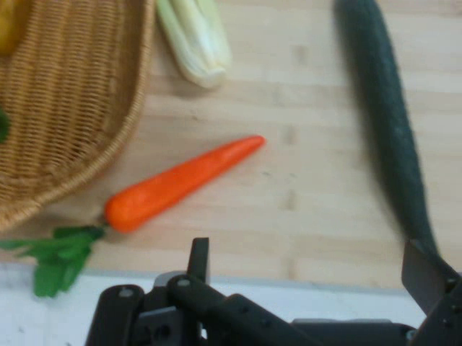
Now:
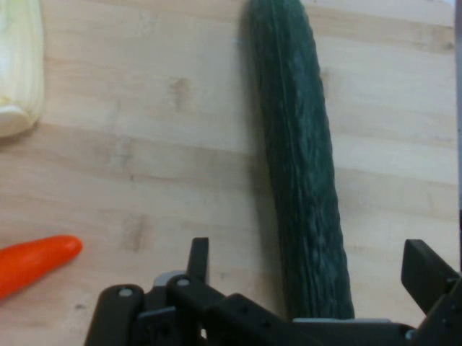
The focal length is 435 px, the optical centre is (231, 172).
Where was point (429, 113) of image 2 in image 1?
[453, 55]
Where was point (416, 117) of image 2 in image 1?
[446, 57]
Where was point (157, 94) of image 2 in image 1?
[289, 56]
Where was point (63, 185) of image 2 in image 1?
[244, 112]
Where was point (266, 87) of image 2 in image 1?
[358, 45]
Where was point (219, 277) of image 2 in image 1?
[339, 156]
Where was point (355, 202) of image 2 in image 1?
[414, 110]
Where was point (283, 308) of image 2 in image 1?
[378, 170]
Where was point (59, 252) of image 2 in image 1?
[255, 144]
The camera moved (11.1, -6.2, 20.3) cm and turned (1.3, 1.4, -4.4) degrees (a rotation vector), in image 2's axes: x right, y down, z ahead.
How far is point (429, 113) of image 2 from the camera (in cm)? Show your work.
Match in image 1: (453, 55)
Lens distortion: small
Without the rotation = (453, 55) rotated by (-1.3, -1.4, 4.4) degrees = (446, 83)
Disparity in y = 83 - 113 = -30 px
Pixels from centre = 83 - 172 = -89 px
Depth = (focal length · move down - pixels from centre · move ahead) / disparity = (435 · (-6.2) - (-89) · 20.3) / (-30) = (-2697 - (-1806.7)) / (-30) = -890.3 / (-30) = 29.7 cm
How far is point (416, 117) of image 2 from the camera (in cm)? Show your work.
Match in image 1: (446, 57)
Lens distortion: small
Without the rotation = (446, 57) rotated by (-1.3, -1.4, 4.4) degrees = (439, 85)
Disparity in y = 85 - 117 = -32 px
Pixels from centre = 85 - 172 = -87 px
Depth = (focal length · move down - pixels from centre · move ahead) / disparity = (435 · (-6.2) - (-87) · 20.3) / (-32) = (-2697 - (-1766.1)) / (-32) = -930.9 / (-32) = 29.1 cm
